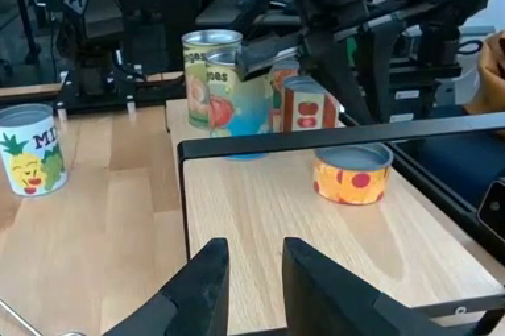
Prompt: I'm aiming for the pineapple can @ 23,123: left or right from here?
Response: Left!

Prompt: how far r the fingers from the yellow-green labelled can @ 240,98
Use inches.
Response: The yellow-green labelled can @ 240,98 is 11.9 inches away.

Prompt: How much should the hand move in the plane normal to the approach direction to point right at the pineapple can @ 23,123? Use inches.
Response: The gripper should go 8.2 inches to the left and 1.6 inches down.

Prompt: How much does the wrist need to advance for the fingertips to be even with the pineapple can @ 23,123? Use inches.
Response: Looks like 13.2 inches.

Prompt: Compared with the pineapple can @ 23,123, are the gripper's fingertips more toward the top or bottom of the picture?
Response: The gripper's fingertips are closer to the bottom edge than the pineapple can @ 23,123.

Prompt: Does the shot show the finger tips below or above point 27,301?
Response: In the shot, the finger tips are above point 27,301.

